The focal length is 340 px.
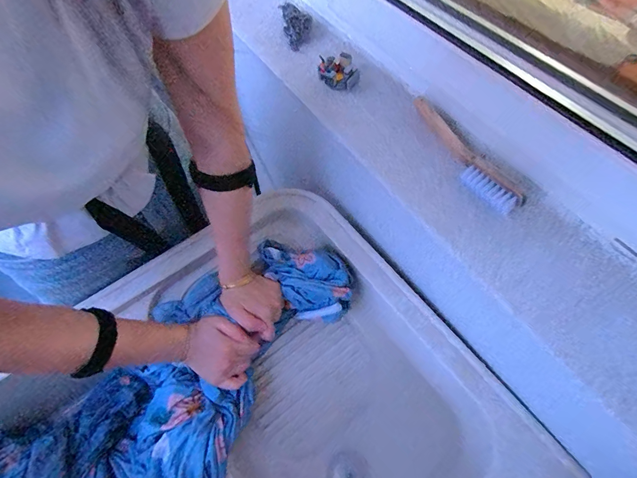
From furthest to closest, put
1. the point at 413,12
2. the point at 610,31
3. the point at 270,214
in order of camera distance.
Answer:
the point at 610,31 → the point at 270,214 → the point at 413,12

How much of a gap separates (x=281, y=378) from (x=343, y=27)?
23.44 inches

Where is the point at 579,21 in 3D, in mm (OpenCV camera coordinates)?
(1012, -843, 1334)

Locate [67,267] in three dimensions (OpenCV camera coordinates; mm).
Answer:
(-351, 41, 482)

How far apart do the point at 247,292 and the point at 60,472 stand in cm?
41.1

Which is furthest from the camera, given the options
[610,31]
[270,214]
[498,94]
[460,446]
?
[610,31]

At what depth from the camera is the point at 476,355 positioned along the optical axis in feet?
1.581

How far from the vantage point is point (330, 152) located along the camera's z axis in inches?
22.18

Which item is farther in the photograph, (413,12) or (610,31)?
(610,31)

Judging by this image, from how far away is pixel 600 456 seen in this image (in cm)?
38.4

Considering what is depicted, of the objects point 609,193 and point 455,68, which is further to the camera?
point 455,68

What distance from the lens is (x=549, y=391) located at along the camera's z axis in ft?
1.372

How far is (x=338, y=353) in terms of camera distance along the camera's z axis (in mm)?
595

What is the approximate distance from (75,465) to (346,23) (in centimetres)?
83.6

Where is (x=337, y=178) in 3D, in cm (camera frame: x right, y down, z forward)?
(3.2, -10.2, 57.8)

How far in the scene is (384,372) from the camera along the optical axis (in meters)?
0.585

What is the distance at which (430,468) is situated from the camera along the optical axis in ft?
1.706

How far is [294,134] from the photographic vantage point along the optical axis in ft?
1.958

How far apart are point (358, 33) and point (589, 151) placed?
38.2cm

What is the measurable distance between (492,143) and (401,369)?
379mm

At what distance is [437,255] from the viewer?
0.480m

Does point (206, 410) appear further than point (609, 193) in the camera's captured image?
Yes

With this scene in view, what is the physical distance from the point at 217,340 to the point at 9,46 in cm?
38.3
